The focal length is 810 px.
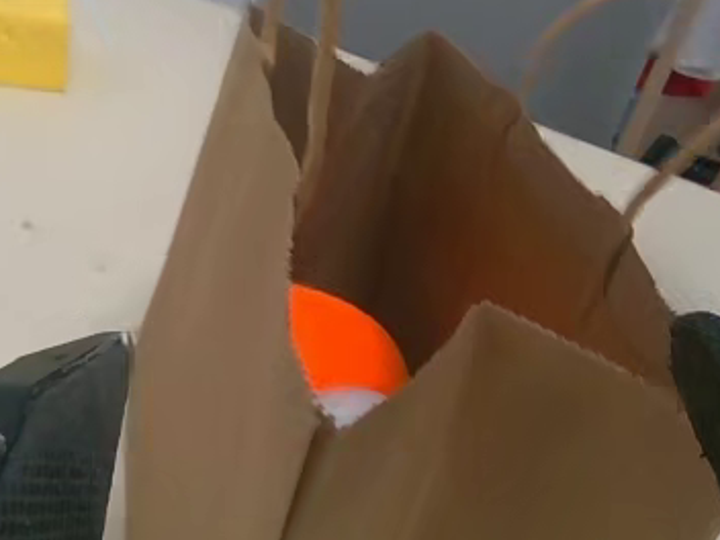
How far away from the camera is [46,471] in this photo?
7.1 cm

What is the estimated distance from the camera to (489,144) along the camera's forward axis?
25.9 centimetres

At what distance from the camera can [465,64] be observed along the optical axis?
280mm

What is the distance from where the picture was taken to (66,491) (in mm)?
75

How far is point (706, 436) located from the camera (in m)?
0.094

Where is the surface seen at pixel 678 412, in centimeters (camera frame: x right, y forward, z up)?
(4.5, 11.5, -2.0)

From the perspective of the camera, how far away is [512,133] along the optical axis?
0.819 feet

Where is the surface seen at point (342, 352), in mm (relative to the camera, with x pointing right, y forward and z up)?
(-5, 241, -25)

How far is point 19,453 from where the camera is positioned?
0.067m

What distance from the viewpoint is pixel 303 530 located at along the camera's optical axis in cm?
11.4

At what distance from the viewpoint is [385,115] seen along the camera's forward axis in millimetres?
294

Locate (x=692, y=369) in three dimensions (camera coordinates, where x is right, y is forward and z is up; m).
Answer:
(0.040, 0.097, -0.012)
